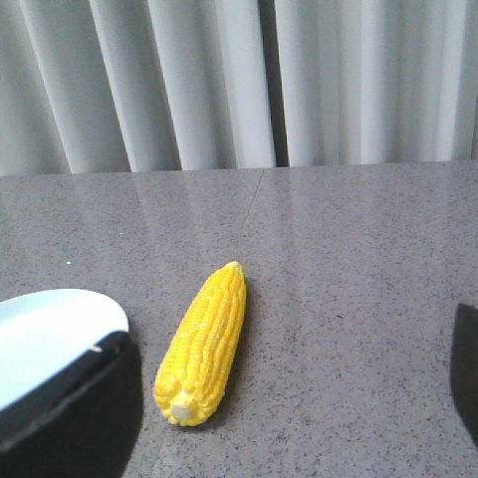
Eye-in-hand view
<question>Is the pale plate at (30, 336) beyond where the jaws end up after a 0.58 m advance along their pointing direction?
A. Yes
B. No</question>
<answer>B. No</answer>
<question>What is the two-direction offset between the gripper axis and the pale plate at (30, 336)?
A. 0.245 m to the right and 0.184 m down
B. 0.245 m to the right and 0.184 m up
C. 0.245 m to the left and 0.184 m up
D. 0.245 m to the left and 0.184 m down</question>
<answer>D. 0.245 m to the left and 0.184 m down</answer>
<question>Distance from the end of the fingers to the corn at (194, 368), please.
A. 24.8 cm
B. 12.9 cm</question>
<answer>A. 24.8 cm</answer>
